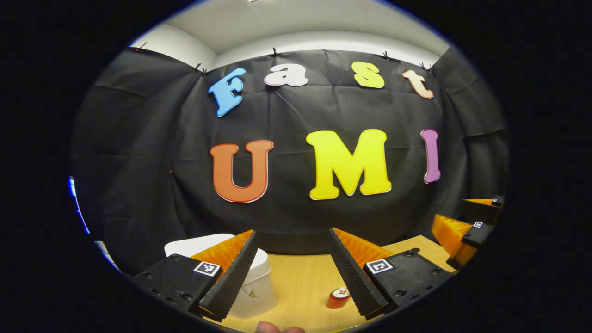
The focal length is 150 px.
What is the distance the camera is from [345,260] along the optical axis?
0.086 metres

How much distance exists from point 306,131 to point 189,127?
2.213 feet

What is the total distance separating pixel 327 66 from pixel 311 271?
1.136 metres

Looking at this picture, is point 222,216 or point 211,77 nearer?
point 222,216

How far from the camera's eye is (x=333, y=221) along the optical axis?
1.796ft

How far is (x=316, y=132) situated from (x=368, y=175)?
11.28 inches

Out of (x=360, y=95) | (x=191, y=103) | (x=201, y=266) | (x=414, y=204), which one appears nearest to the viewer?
(x=201, y=266)

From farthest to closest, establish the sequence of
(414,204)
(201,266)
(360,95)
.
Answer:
(360,95) > (414,204) > (201,266)

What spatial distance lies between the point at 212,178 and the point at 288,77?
685 mm

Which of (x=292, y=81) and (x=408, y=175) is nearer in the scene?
(x=408, y=175)

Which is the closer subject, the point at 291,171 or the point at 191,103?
the point at 291,171

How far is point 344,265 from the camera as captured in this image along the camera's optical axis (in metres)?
0.083

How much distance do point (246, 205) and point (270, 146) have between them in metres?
0.303

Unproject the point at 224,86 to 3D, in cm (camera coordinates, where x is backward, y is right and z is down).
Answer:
(-66.8, -41.9, -56.6)

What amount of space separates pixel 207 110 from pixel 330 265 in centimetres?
109.2

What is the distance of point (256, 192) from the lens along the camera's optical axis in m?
0.592

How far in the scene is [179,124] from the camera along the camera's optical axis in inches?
25.22

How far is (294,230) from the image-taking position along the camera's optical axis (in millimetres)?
564

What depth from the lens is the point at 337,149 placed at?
56.3 centimetres

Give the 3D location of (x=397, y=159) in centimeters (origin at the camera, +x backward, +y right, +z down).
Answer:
(-51.9, 43.8, -5.4)

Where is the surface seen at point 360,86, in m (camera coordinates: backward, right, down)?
(-0.576, 0.332, -0.484)

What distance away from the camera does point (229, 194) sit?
0.606m

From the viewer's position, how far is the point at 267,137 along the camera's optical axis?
2.011 ft
